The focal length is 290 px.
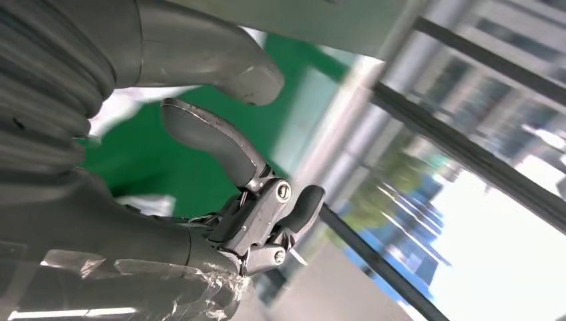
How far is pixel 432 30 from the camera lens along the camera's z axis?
1.855 m

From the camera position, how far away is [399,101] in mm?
1993

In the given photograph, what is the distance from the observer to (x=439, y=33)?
72.12 inches
